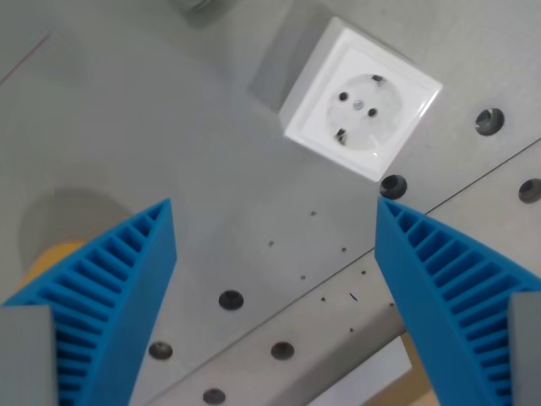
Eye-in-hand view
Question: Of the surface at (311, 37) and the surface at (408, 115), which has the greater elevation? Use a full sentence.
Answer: The one that's higher is the surface at (408, 115).

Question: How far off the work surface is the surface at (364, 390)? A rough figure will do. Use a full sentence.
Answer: Measured up from the work surface, the surface at (364, 390) is at 3 cm.

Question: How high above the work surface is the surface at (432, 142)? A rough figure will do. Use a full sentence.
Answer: Measured up from the work surface, the surface at (432, 142) is at 0 cm.

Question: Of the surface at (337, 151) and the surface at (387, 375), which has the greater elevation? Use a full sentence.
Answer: The one that's higher is the surface at (337, 151).

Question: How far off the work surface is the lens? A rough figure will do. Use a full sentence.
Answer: The lens's height over the work surface is 31 cm.

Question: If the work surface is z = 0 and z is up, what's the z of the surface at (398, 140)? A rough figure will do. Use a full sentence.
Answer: The surface at (398, 140) is 5 cm above the work surface.

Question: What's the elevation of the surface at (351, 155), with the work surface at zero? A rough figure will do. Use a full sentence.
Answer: Measured up from the work surface, the surface at (351, 155) is at 5 cm.

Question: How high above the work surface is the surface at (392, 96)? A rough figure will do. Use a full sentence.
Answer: Relative to the work surface, the height of the surface at (392, 96) is 4 cm.

